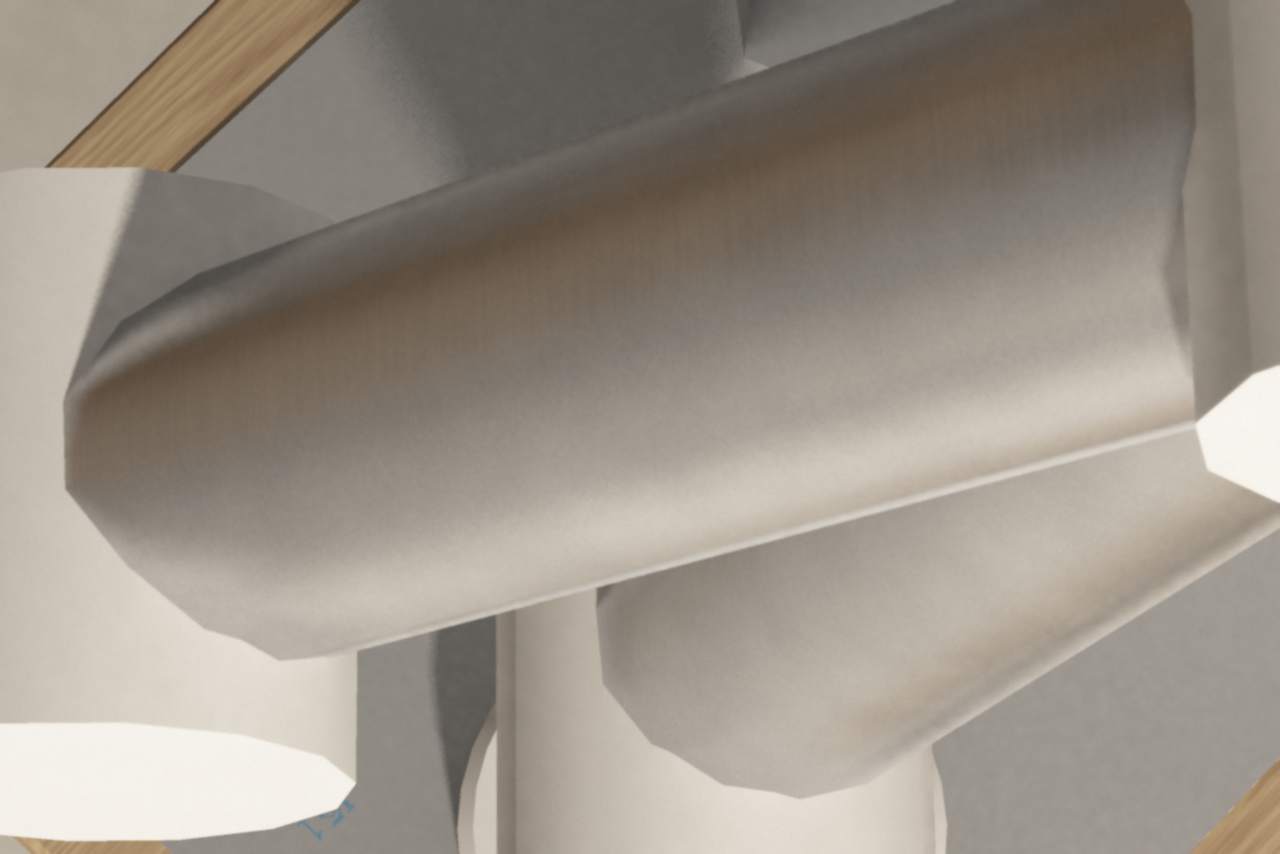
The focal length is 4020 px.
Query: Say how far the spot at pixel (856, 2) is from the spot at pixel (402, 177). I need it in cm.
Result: 13.6 centimeters
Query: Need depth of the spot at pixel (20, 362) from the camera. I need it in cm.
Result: 68.7 centimeters
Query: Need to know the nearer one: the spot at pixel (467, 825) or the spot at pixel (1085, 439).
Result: The spot at pixel (1085, 439)
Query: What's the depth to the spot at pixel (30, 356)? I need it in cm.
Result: 68.8 centimeters
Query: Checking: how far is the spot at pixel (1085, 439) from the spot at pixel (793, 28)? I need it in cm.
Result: 48.7 centimeters
